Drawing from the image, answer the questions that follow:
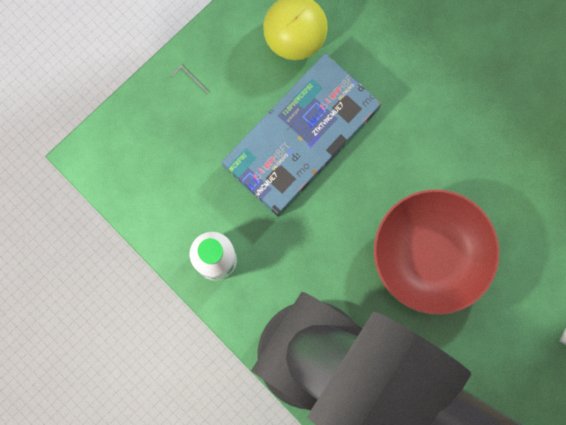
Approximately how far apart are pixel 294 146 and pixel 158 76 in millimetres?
207

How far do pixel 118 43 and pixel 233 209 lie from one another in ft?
3.06

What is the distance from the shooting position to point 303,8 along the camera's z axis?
4.460 feet

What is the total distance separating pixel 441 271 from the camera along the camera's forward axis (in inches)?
54.52

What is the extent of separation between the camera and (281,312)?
4.424 feet

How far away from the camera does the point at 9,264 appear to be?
216.6 cm

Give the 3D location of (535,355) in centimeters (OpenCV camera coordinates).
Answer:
(31.8, 18.0, 137.5)

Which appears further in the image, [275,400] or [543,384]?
[275,400]

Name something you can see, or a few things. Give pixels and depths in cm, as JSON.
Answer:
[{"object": "bottle", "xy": [213, 256], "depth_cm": 127.6}, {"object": "box", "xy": [301, 134], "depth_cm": 137.6}]

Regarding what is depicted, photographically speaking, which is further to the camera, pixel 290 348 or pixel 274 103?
pixel 274 103

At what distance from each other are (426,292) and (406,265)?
0.04 metres

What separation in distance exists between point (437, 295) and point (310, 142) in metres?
0.25

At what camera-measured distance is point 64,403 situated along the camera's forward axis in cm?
213.0

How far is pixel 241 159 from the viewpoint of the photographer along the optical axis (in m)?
1.37

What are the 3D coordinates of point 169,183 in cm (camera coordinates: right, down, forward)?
(-14.6, -3.8, 140.4)

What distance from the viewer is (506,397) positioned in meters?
1.37

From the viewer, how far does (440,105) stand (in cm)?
141.8

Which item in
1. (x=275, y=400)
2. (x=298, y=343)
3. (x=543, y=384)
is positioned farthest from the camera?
(x=275, y=400)
